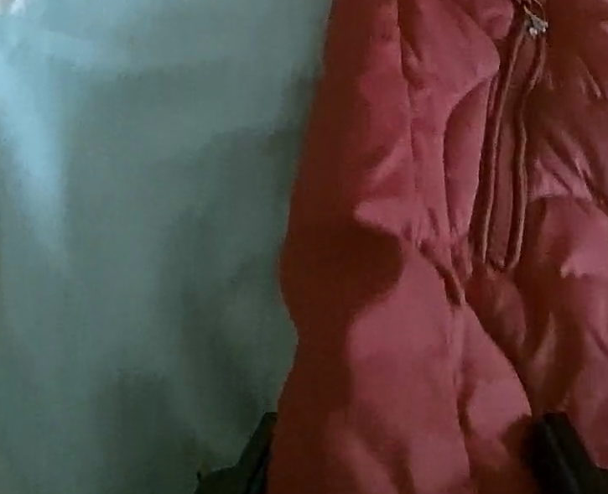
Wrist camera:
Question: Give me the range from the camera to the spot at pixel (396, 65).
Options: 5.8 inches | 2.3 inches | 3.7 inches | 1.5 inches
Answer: 5.8 inches

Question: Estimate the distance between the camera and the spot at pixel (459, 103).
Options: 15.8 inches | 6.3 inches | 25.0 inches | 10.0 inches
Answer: 6.3 inches

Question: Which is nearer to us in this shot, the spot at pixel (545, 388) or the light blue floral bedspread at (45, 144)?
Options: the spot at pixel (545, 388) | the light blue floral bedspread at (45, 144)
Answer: the spot at pixel (545, 388)

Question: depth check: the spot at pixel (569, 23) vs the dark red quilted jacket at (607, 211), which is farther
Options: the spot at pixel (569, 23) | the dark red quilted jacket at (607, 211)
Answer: the spot at pixel (569, 23)

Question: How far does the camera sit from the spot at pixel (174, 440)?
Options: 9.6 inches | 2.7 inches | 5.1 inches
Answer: 5.1 inches

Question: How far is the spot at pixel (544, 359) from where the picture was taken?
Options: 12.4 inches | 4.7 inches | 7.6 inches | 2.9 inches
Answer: 4.7 inches

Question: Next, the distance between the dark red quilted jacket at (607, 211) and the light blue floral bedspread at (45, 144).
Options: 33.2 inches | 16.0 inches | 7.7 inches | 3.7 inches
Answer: 7.7 inches

